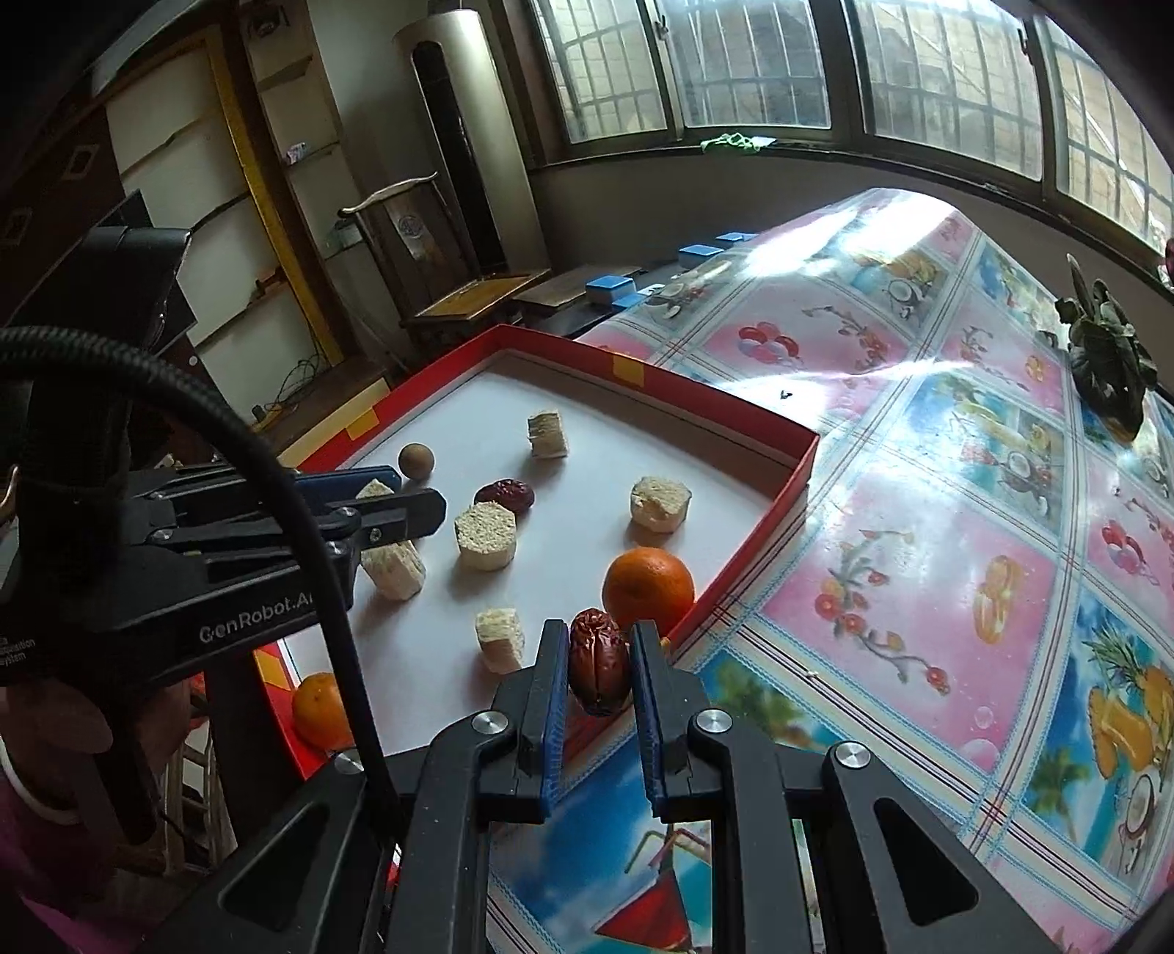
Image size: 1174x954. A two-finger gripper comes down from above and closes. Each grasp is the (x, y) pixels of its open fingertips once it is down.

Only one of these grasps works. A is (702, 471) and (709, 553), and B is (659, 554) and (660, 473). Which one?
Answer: B

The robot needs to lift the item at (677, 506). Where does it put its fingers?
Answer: [[608, 517], [712, 506]]

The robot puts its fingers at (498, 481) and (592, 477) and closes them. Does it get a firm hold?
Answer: No

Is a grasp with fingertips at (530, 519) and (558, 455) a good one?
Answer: No

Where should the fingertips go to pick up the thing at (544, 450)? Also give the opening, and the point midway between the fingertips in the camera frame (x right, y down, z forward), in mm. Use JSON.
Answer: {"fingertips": [[511, 451], [599, 449]], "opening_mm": 52, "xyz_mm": [-20, -40, 249]}

